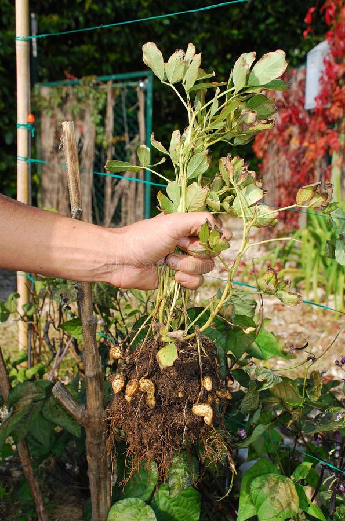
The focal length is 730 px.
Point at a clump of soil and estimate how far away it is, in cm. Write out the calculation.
Pixel: (169, 404)
Edge pixels: (132, 469), (210, 341)
Size in the image = sqrt((210 - 132)^2 + (469 - 341)^2) = 150 px
True size: about 20.0 cm
Distance from the camera = focal length * true size / size in the image = 730 * 20.0 / 150 = 97.3 cm
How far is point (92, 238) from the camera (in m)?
1.027
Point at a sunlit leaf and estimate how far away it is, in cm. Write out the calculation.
Pixel: (242, 70)
Edge pixels: (235, 93), (248, 52)
Size in the image = sqrt((248 - 235)^2 + (93 - 52)^2) = 43 px
True size: about 5.5 cm
Distance from the camera = focal length * true size / size in the image = 730 * 5.5 / 43 = 93.4 cm
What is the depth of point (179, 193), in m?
0.991
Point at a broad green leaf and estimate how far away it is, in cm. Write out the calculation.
Pixel: (240, 336)
Edge pixels: (235, 355), (246, 316)
Size in the image = sqrt((246 - 235)^2 + (355 - 316)^2) = 41 px
True size: about 6.3 cm
Distance from the camera = focal length * true size / size in the image = 730 * 6.3 / 41 = 112.2 cm
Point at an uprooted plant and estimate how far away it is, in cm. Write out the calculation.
Pixel: (175, 326)
Edge pixels: (161, 476), (241, 55)
Size in the image = sqrt((241 - 161)^2 + (476 - 55)^2) = 429 px
True size: about 57.7 cm
Distance from the camera = focal length * true size / size in the image = 730 * 57.7 / 429 = 98.2 cm
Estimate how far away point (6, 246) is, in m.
1.015
